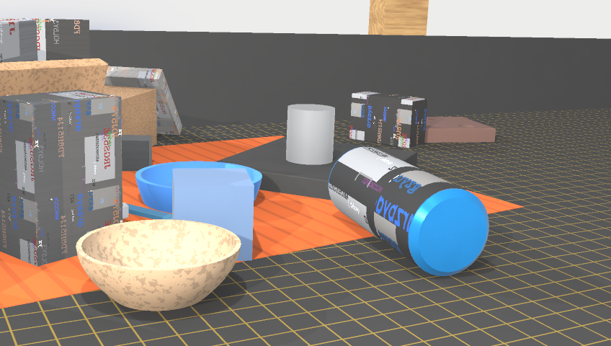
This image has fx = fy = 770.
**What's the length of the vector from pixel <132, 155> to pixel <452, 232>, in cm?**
33.8 centimeters

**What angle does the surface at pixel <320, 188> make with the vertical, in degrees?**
0 degrees

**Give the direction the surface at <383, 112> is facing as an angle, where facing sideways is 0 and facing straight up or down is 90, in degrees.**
0 degrees

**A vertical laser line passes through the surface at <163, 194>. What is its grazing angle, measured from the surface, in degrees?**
14 degrees

